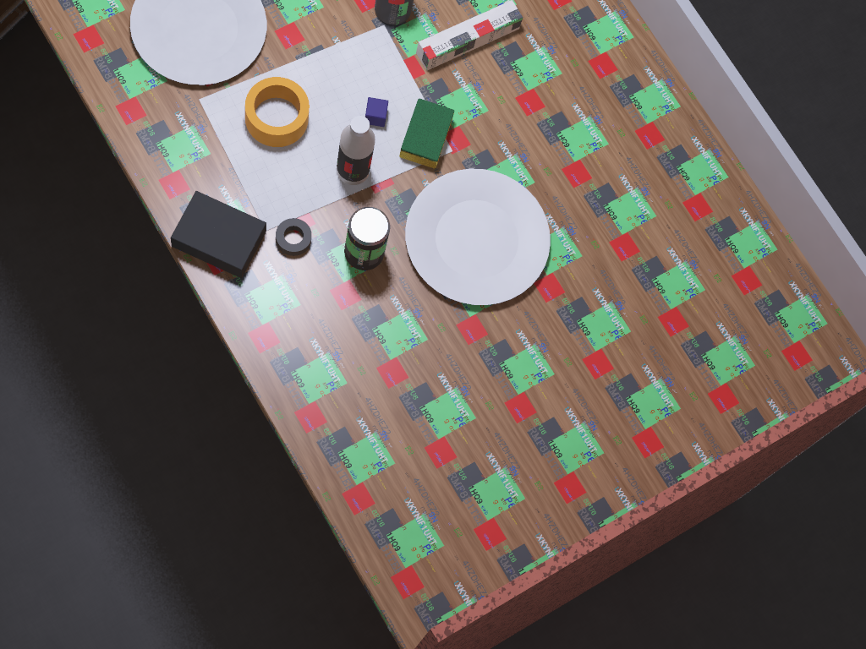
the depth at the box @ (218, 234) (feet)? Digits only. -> 8.6
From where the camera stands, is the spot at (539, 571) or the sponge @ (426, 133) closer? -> spot at (539, 571)
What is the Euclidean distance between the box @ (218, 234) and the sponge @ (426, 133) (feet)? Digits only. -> 1.3
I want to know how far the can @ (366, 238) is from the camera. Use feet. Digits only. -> 8.4
